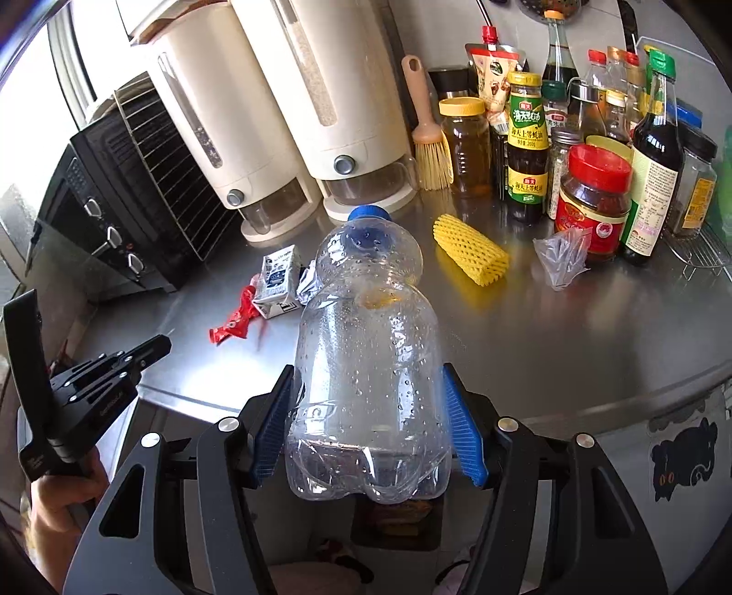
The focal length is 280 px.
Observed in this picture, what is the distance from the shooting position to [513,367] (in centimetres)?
20.2

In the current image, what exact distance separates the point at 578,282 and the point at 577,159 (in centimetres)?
12.5

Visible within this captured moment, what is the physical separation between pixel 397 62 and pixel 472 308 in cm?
35.3

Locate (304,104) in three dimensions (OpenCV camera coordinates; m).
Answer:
(-0.071, -0.230, 0.266)

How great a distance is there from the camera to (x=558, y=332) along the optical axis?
0.205 metres

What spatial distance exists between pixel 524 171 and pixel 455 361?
0.225 m

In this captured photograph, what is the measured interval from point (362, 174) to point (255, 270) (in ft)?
0.675

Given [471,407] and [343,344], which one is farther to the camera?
[343,344]

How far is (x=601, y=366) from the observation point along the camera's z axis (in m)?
0.171

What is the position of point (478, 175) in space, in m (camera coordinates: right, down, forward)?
(0.152, -0.168, 0.329)

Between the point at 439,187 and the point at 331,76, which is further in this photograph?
the point at 439,187

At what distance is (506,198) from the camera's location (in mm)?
318

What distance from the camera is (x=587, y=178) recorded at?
17.9cm

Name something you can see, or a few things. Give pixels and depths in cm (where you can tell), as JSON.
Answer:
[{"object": "amber-filled jar", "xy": [467, 147], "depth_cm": 30.2}, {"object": "clear plastic bag", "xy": [563, 256]}, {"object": "clear plastic bottle", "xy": [366, 348]}]

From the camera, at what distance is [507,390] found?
19.2 cm

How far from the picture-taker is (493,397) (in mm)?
192

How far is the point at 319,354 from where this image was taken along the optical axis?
10.5 cm

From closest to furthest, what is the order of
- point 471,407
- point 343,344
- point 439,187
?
point 471,407 < point 343,344 < point 439,187
